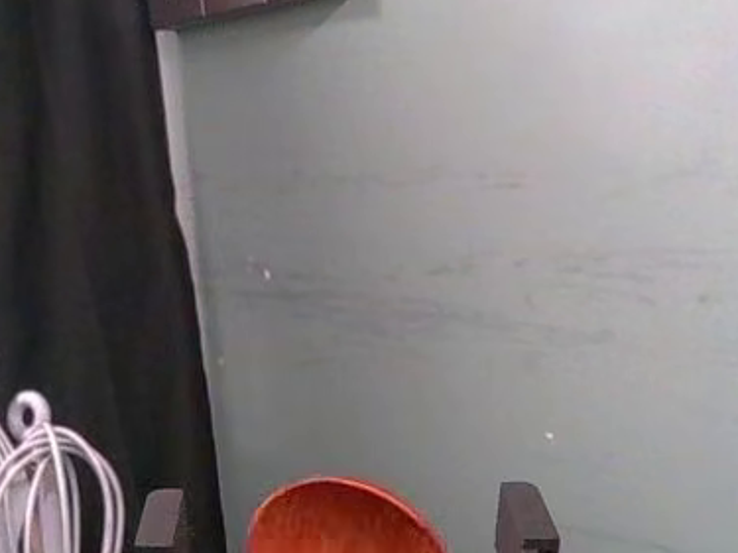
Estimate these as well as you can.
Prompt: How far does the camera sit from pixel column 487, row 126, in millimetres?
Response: Approx. 710 mm.

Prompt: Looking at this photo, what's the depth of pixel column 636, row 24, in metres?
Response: Approx. 0.629 m.

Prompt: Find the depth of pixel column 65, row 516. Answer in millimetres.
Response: Approx. 248 mm.

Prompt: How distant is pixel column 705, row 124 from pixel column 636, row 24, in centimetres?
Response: Approx. 9.6 cm.

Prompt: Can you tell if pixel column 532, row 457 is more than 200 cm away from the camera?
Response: Nope.

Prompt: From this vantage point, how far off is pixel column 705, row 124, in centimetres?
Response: Approx. 62.2 cm.

